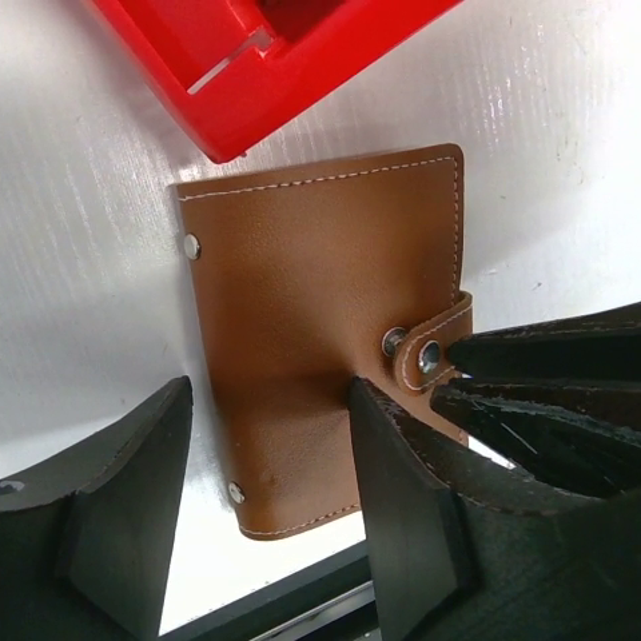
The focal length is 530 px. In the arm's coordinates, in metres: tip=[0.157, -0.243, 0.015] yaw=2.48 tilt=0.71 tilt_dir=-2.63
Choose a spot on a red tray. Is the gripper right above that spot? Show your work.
Red tray: pixel (246, 68)
Where the gripper would land: (268, 389)
Gap right in the image ≈ -0.015 m
Gap up in the image ≈ 0.076 m
Image right, in the arm's axes = (cos(yaw), sin(yaw)) = (cos(2.48), sin(2.48)) = (-0.789, 0.614)
Image up, in the arm's axes = (-sin(yaw), cos(yaw)) = (-0.614, -0.789)
Move = gap right · image right + gap up · image up = -0.015 · (-0.789, 0.614) + 0.076 · (-0.614, -0.789) = (-0.035, -0.069) m
Target = tip + move = (0.157, -0.243) + (-0.035, -0.069) = (0.122, -0.312) m
Length of the move = √((-0.035)² + (-0.069)²) = 0.077 m
Lined up (within 0.02 m)? 0.077 ≥ 0.02, so no
